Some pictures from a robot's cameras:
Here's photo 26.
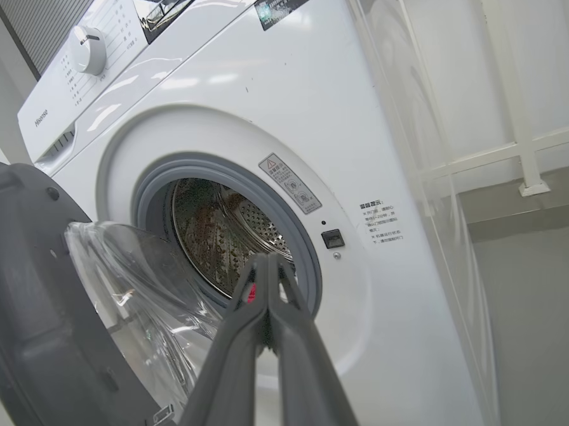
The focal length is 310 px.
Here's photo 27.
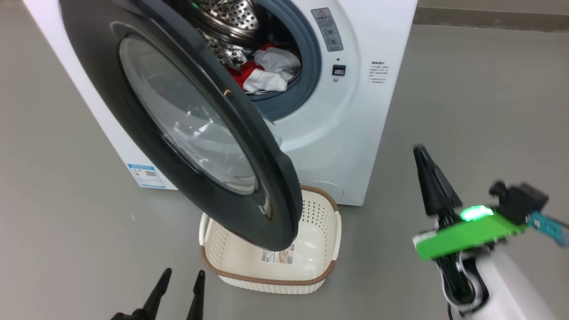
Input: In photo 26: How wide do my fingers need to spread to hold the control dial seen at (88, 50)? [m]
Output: 0.04
